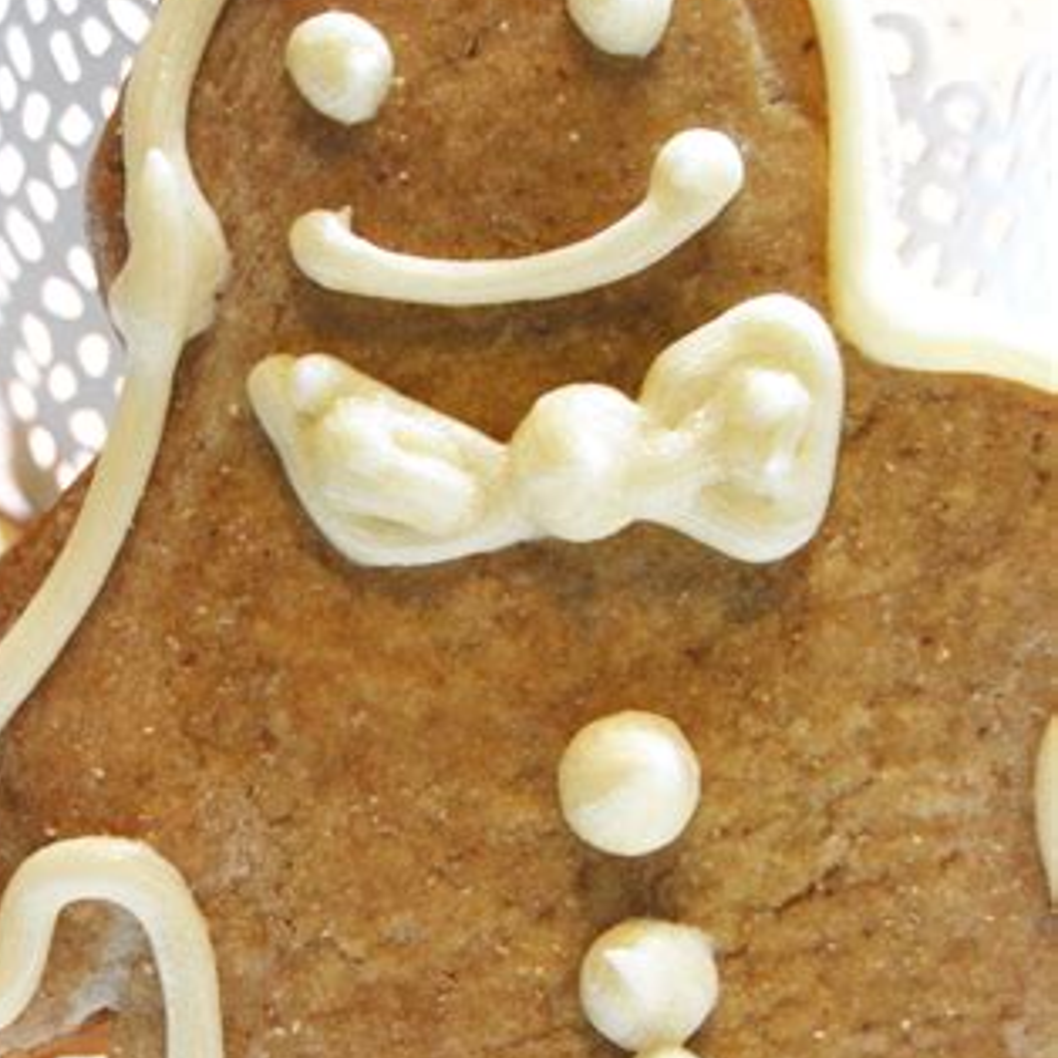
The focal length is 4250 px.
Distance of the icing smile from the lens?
254mm
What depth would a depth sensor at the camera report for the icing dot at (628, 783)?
253mm
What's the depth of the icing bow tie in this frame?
250mm
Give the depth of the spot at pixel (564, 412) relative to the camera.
250mm
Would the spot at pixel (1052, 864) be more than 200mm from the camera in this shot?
yes
